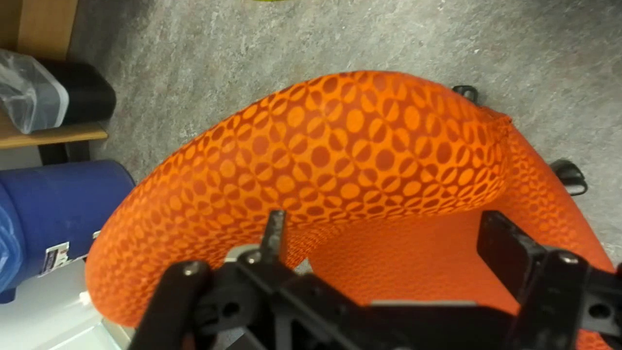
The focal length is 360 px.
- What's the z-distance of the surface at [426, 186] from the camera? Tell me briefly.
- Seen from the camera, the surface at [426, 186] lies at a depth of 8.9 in.
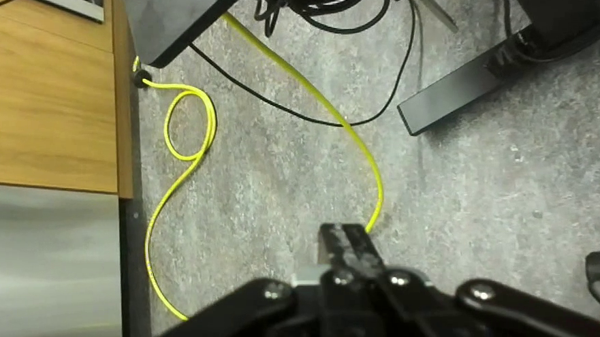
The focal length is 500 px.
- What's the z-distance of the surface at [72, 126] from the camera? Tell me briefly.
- Seen from the camera, the surface at [72, 126] lies at a depth of 55.8 in.
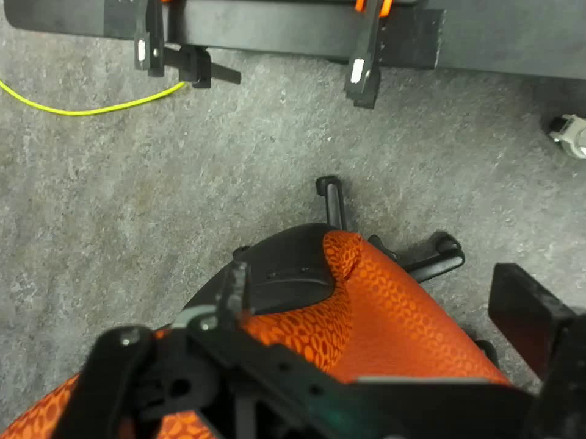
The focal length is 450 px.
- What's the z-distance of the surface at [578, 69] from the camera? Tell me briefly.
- Seen from the camera, the surface at [578, 69] lies at a depth of 14.5 in.
